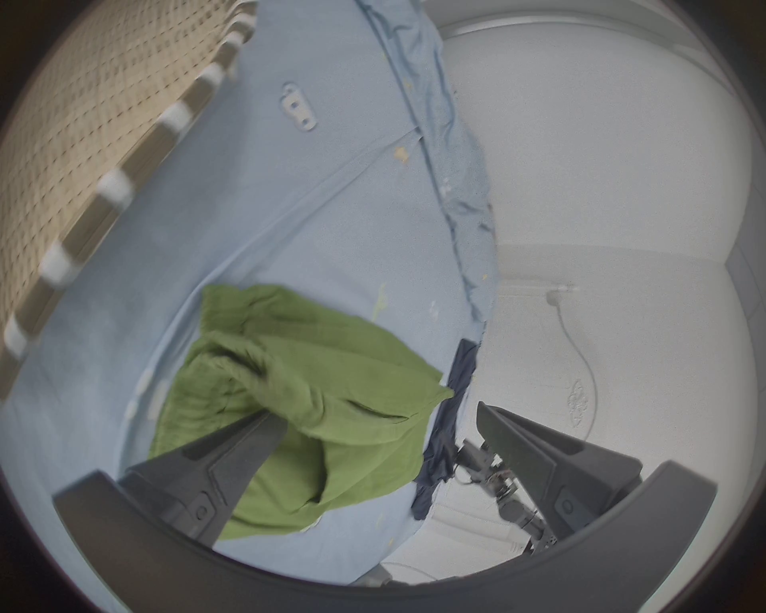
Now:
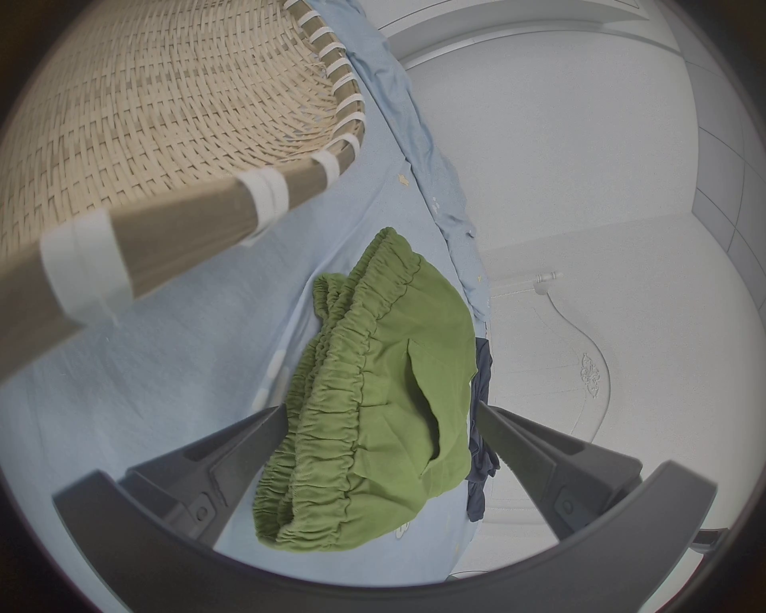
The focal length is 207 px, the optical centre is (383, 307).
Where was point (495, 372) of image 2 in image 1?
[482, 375]
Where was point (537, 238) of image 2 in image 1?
[562, 244]
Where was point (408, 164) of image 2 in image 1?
[417, 136]
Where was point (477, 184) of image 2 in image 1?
[511, 173]
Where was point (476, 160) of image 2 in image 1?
[514, 147]
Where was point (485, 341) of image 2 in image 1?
[474, 345]
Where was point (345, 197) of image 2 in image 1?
[281, 177]
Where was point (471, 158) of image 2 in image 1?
[509, 143]
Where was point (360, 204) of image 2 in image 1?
[307, 184]
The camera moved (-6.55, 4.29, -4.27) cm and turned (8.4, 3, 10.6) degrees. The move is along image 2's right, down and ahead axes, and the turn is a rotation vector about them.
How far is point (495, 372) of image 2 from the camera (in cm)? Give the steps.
Match in image 1: (482, 375)
Lens distortion: too large to triangulate
Depth ≈ 102.1 cm
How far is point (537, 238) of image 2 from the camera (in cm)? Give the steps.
Match in image 1: (562, 244)
Lens distortion: too large to triangulate
Depth ≈ 149.5 cm
